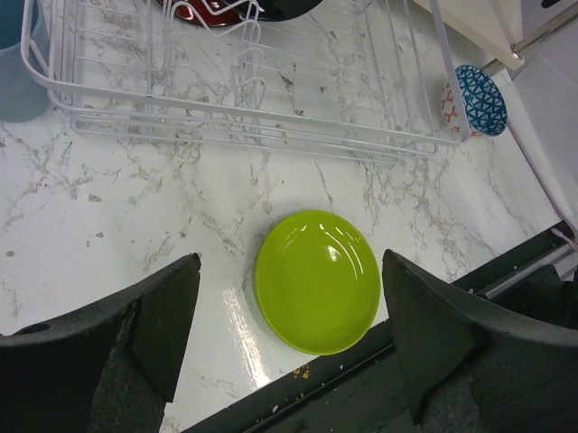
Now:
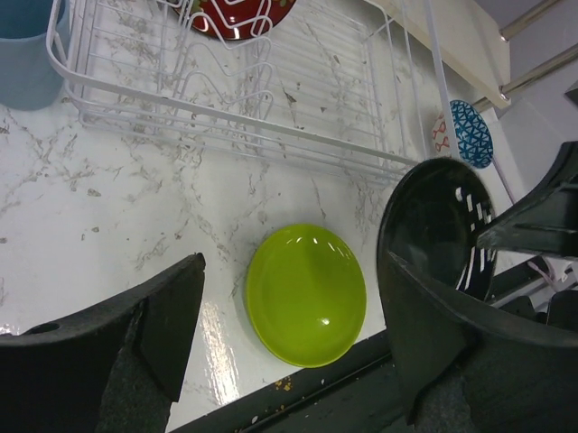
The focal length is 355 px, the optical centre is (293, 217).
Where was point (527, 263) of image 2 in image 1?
[551, 230]
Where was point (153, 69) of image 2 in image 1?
[142, 66]
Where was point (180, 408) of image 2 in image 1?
[198, 402]
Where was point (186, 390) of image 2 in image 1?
[203, 385]
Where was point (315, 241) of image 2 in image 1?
[322, 227]
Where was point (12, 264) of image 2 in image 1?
[22, 276]
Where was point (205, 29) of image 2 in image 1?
[191, 17]
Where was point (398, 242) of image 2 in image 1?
moved
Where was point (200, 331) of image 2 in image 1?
[213, 327]
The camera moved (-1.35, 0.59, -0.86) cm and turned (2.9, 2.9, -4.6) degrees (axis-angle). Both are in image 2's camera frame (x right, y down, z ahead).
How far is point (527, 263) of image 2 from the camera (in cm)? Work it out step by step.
Match in image 1: (551, 230)
Lens distortion: small
With the camera's turn undone = (551, 230) rotated by (-2.9, -2.9, 4.6) degrees = (523, 267)
Disparity in x = 523 - 527 = -4 px, too small to triangulate
Estimated depth ≈ 65.3 cm
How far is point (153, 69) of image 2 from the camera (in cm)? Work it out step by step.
Match in image 1: (142, 66)
Lens distortion: small
With the camera's turn undone = (142, 66) rotated by (-2.9, -2.9, 4.6) degrees = (136, 71)
Disparity in x = 136 - 153 = -17 px
Pixels from centre = 136 - 293 = -157 px
Depth = (focal length * move right - pixels from centre * move ahead) / disparity = (355 * (-1.35) - (-157) * (-0.86)) / (-17) = (-479.25 - 135.02) / (-17) = -614.27 / (-17) = 36.1 cm
